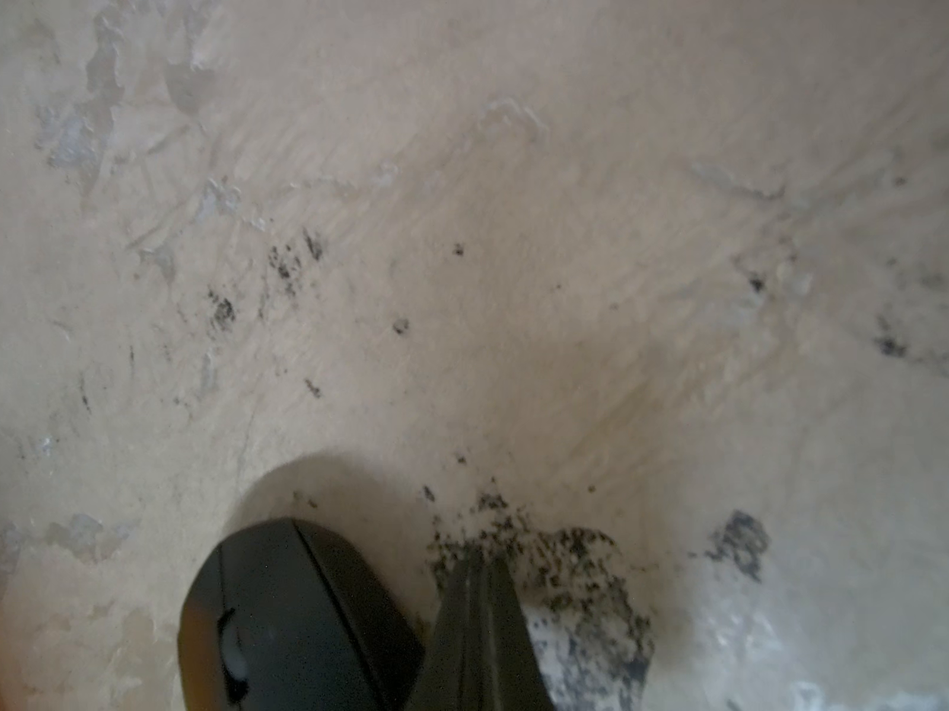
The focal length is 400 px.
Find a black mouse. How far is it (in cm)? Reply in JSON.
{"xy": [297, 635], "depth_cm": 9.0}
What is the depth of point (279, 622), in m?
0.092
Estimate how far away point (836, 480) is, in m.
0.081
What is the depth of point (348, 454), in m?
0.109
